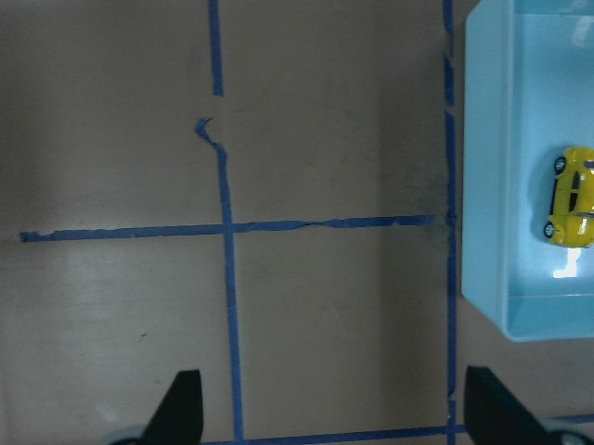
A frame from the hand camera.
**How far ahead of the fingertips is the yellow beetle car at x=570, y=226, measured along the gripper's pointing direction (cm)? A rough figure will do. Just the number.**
28

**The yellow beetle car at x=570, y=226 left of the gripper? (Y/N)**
N.

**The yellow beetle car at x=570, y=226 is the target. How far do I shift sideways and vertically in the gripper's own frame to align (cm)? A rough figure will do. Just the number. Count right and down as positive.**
(27, -3)

